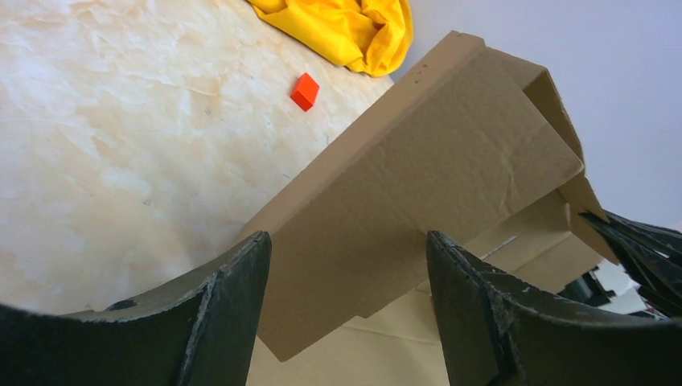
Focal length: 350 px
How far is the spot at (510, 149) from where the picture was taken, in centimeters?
Somewhere near 14 centimeters.

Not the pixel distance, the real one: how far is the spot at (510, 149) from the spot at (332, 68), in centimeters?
Roughly 42 centimeters in a straight line.

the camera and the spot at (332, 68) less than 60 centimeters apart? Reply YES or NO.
YES

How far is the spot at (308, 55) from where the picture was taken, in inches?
Close to 19 inches.

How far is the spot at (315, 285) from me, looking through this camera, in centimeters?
It's about 17 centimeters away.

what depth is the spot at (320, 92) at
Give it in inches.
It's 18 inches away.

